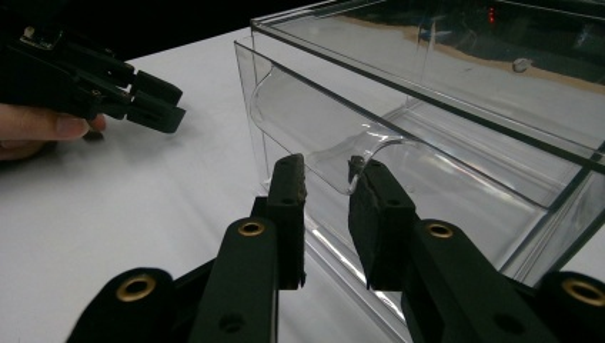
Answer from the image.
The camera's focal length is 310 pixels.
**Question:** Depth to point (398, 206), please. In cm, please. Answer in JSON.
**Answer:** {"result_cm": 7.5}

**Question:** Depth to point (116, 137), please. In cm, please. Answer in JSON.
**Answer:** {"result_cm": 27.9}

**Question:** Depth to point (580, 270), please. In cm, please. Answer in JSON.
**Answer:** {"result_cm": 17.7}

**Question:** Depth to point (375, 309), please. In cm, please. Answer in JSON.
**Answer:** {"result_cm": 16.3}

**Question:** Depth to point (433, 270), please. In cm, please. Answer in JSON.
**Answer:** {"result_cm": 6.1}

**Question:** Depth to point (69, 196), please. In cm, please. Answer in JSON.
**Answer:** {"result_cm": 22.5}

